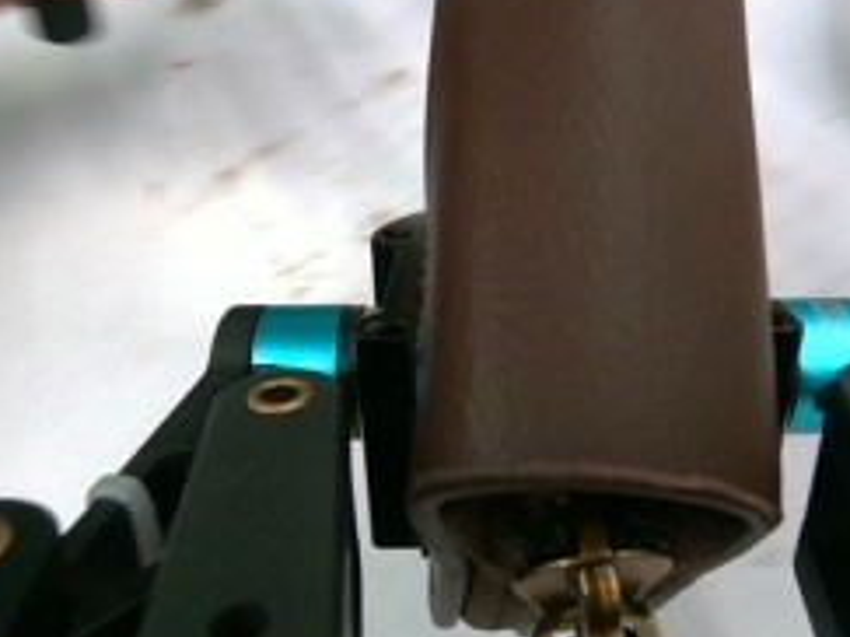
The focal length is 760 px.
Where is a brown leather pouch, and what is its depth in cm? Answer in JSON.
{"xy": [596, 397], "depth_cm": 6.7}
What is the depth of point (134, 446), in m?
0.196
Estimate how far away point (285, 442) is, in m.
0.068
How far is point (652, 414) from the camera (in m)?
0.067
